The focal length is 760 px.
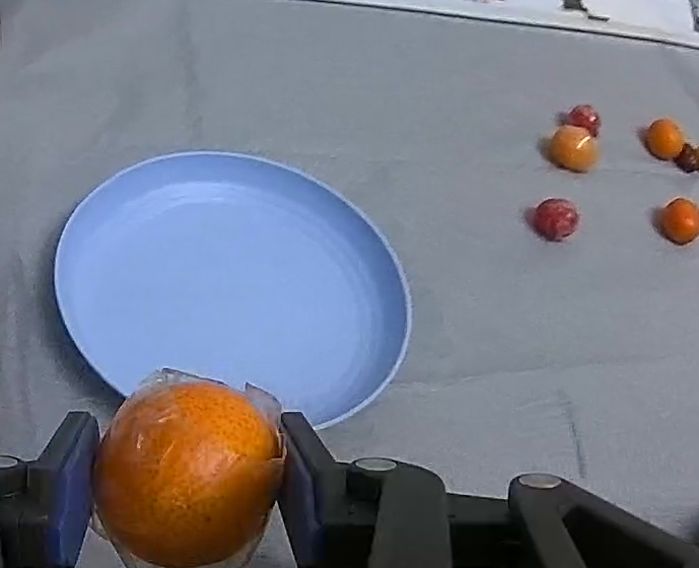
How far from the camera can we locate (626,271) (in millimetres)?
556

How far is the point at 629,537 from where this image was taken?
88mm

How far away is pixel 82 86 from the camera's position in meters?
0.50

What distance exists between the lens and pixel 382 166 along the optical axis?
55.0 centimetres

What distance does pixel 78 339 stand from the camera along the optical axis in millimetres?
359

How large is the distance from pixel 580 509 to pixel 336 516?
0.03 meters

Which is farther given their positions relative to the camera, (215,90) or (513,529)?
(215,90)

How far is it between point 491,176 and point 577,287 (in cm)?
11.3

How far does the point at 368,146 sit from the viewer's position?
561 millimetres

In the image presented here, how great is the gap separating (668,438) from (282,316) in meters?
0.27

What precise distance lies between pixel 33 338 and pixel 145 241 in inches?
3.72

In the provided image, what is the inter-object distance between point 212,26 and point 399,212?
0.766ft

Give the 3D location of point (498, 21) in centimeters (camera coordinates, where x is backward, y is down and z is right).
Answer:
(-74.4, -26.7, 16.3)

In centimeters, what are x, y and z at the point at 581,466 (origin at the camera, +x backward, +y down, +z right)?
(-43.3, 10.9, 14.3)

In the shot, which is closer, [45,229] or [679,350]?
[45,229]

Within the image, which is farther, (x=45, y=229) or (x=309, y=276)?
(x=309, y=276)

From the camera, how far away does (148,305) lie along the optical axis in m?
0.41

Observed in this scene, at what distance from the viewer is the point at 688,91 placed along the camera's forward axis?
77.1cm

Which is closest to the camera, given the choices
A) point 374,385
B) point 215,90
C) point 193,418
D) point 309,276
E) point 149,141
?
point 193,418

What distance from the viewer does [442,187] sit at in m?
0.56

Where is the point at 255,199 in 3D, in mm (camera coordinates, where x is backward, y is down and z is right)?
(-474, -54, -59)

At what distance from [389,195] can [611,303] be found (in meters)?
0.18

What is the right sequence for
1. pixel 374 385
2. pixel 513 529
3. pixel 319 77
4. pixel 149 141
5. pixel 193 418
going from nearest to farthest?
pixel 513 529, pixel 193 418, pixel 374 385, pixel 149 141, pixel 319 77
